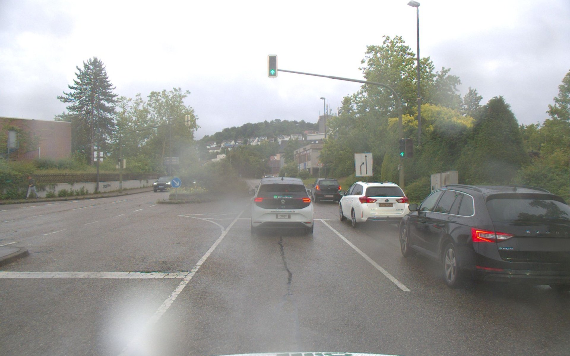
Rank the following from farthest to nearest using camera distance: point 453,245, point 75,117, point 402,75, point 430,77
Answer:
point 75,117, point 430,77, point 402,75, point 453,245

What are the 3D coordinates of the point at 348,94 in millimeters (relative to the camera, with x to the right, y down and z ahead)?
(6529, -8504, 53110)

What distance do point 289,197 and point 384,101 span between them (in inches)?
1396

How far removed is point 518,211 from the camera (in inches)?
240

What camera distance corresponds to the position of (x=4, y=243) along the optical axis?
1148cm

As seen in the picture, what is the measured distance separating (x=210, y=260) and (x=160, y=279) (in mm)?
1746

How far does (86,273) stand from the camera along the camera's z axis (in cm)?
778

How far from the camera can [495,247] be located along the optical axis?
6068mm

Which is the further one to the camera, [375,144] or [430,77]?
[430,77]

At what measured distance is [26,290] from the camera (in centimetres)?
668

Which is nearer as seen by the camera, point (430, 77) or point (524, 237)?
point (524, 237)

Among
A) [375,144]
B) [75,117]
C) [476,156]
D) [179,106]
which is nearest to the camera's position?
[476,156]

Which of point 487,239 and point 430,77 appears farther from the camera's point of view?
point 430,77

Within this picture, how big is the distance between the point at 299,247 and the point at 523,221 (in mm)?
5611

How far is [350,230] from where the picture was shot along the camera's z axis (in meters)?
14.7

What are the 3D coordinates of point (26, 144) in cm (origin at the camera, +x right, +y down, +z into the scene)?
(-3734, -413, 6802)

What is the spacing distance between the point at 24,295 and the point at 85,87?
242 ft

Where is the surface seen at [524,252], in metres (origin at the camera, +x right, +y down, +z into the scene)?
(2.89, 0.91, 5.91)

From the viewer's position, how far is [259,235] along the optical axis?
42.1ft

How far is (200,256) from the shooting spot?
941 centimetres

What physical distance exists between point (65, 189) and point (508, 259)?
126 feet

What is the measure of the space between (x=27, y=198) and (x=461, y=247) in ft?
117

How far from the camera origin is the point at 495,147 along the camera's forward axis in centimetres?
1857
